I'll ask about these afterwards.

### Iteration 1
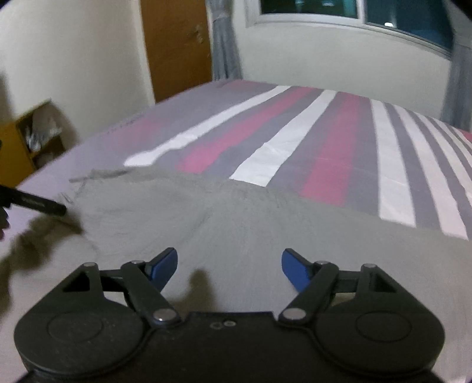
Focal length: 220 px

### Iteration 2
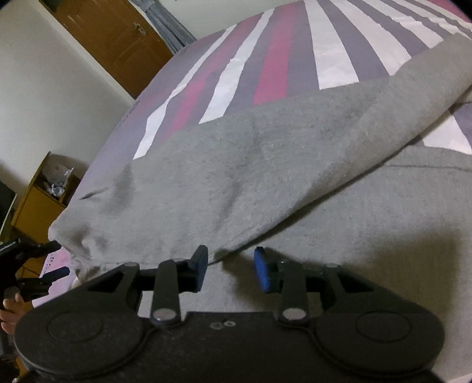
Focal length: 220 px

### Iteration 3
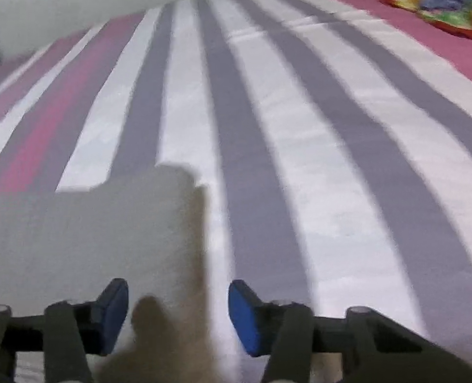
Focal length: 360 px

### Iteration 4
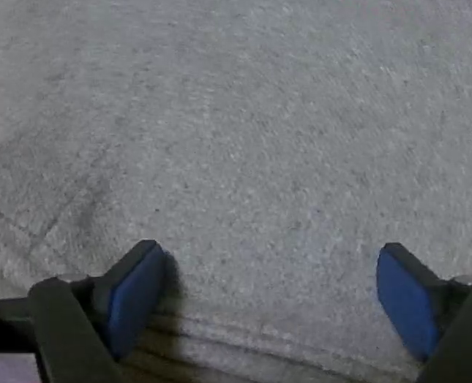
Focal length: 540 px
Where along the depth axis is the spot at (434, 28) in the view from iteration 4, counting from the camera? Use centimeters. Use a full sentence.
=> From the lens, the spot at (434, 28) in the view from iteration 4 is about 22.0 centimetres away.
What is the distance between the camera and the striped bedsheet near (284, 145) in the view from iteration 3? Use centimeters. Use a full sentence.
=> The camera is separated from the striped bedsheet near (284, 145) in the view from iteration 3 by 30.4 centimetres.
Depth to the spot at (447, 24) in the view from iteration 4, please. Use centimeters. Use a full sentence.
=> The depth of the spot at (447, 24) in the view from iteration 4 is 22.2 centimetres.
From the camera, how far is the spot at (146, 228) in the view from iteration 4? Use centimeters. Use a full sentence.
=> By my estimate, the spot at (146, 228) in the view from iteration 4 is 16.5 centimetres from the camera.
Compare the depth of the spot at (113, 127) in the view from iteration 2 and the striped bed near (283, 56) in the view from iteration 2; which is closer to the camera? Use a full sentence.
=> Measured from the camera, the closer of the spot at (113, 127) in the view from iteration 2 and the striped bed near (283, 56) in the view from iteration 2 is the striped bed near (283, 56) in the view from iteration 2.
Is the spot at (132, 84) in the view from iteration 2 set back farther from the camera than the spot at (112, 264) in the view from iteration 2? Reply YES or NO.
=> YES
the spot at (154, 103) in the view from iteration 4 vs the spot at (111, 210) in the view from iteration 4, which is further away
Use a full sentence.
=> Ranking the spot at (154, 103) in the view from iteration 4 and the spot at (111, 210) in the view from iteration 4 by depth, the farther comes out as the spot at (154, 103) in the view from iteration 4.
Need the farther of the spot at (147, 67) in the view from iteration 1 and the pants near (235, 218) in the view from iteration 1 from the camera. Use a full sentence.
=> Of the spot at (147, 67) in the view from iteration 1 and the pants near (235, 218) in the view from iteration 1, the more distant from the viewpoint is the spot at (147, 67) in the view from iteration 1.
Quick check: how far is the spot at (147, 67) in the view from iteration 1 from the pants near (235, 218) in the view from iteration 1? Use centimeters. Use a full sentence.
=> A string stretched from the spot at (147, 67) in the view from iteration 1 to the pants near (235, 218) in the view from iteration 1 would measure 252.3 centimetres.
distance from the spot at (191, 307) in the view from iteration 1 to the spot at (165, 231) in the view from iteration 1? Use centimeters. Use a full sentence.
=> In the real scene, the spot at (191, 307) in the view from iteration 1 and the spot at (165, 231) in the view from iteration 1 are separated by 11.7 centimetres, point to point.
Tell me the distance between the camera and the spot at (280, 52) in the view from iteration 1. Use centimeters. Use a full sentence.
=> Looking through the camera, the spot at (280, 52) in the view from iteration 1 is about 145.2 centimetres away.
